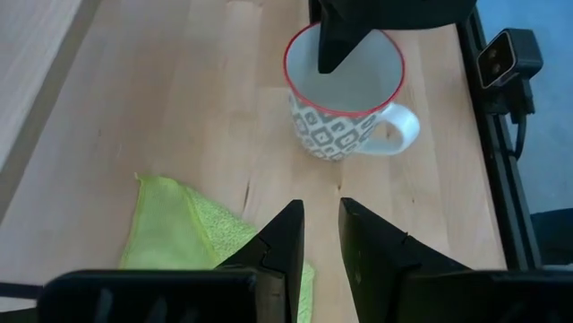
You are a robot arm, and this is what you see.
- the green cloth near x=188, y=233 distance along gripper axis: 5 in
- planar TCP move to the green cloth: left by 4 in, down by 4 in
- jaw tips to the mug forward along the approach axis: 3 in
- fingertips → the handle: 5 in
- the mug left/right of gripper: right
